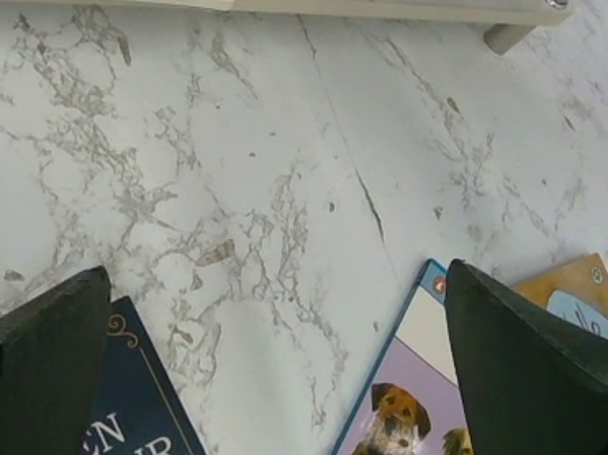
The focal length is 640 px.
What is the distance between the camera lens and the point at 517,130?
20.48 inches

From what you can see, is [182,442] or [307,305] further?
[307,305]

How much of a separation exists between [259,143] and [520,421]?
1.028 feet

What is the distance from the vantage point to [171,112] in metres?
0.38

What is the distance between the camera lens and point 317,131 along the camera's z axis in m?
0.42

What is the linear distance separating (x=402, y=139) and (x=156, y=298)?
0.709 ft

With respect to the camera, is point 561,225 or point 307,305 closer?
point 307,305

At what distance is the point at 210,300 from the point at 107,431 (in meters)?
0.09

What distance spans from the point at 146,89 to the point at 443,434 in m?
0.27

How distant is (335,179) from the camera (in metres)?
0.42

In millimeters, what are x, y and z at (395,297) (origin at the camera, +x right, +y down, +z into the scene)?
(57, 43, 404)

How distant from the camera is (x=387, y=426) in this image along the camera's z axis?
363 mm

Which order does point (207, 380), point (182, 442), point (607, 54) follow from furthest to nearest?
1. point (607, 54)
2. point (207, 380)
3. point (182, 442)

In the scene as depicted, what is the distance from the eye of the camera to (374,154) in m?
0.44

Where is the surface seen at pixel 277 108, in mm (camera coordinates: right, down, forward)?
(-17, -78, 417)

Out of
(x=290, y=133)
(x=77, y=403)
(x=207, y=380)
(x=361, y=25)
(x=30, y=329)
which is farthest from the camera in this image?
(x=361, y=25)

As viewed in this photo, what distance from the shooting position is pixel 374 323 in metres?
0.39

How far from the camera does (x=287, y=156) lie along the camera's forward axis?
40.6cm

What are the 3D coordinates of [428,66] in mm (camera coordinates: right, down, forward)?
(97, -127, 501)

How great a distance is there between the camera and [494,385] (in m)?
0.12

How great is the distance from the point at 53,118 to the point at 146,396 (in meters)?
0.16

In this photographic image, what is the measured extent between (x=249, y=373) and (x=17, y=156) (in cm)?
16.7

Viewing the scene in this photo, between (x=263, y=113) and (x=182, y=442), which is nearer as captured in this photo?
(x=182, y=442)
